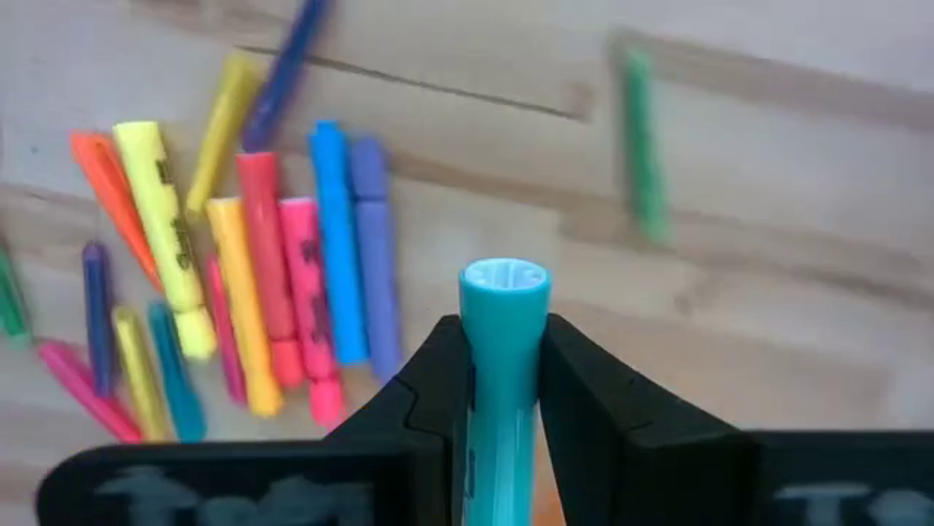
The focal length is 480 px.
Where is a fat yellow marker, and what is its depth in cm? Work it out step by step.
Position in the image: (241, 79)
Opposite edges: (201, 218), (246, 57)
Apparent size = √((246 − 201)² + (218 − 57)²) = 167 px
Real size ≈ 8.2 cm
Depth = focal length × real size / apparent size = 480 × 8.2 / 167 = 23.6 cm
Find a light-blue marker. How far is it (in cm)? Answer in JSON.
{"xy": [504, 284], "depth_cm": 9.0}
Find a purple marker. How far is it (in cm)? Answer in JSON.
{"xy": [368, 154], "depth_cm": 21.7}
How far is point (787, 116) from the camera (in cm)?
21.5
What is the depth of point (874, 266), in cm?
23.1
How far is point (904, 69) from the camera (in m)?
0.21
